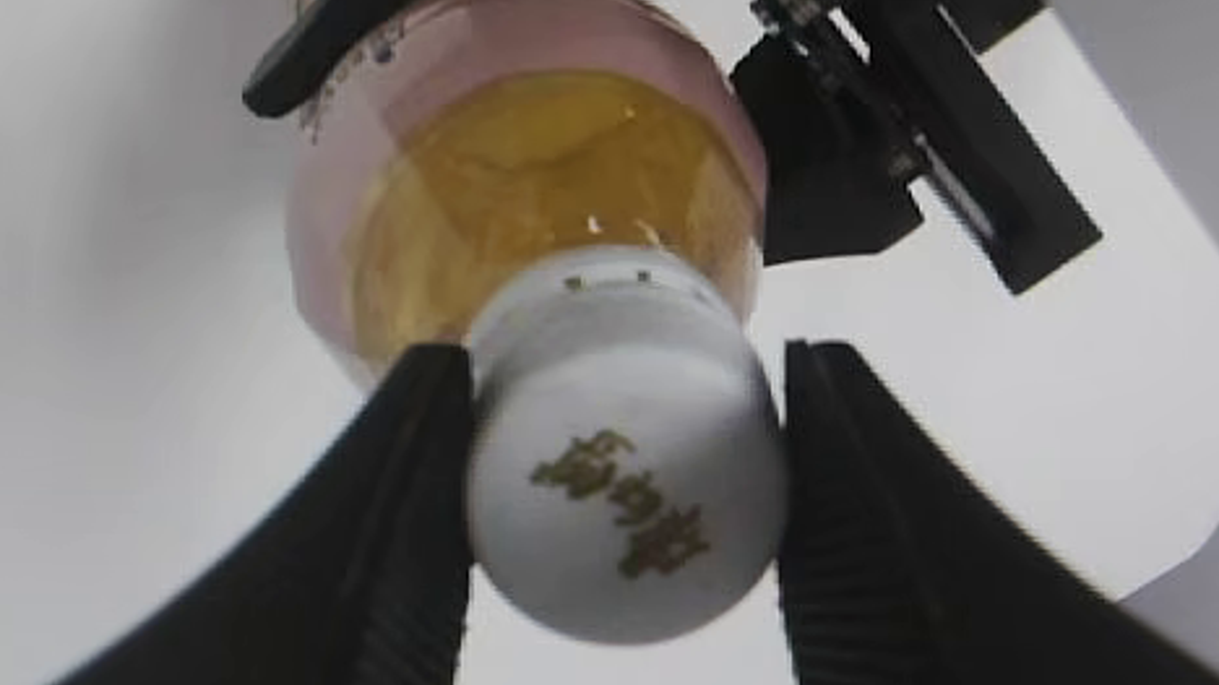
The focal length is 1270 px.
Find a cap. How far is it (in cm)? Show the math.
Position in the image: (629, 475)
Edge pixels: (626, 248), (626, 642)
Apparent span = 642 - 248 = 394 px
Actual span ~ 3.7 cm
Depth = focal length * actual span / apparent span = 1270 * 3.7 / 394 = 11.9 cm
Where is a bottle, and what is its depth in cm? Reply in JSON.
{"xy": [600, 319], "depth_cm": 11.3}
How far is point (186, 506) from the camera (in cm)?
31.5
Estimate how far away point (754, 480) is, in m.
0.111
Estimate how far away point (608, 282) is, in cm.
12.1
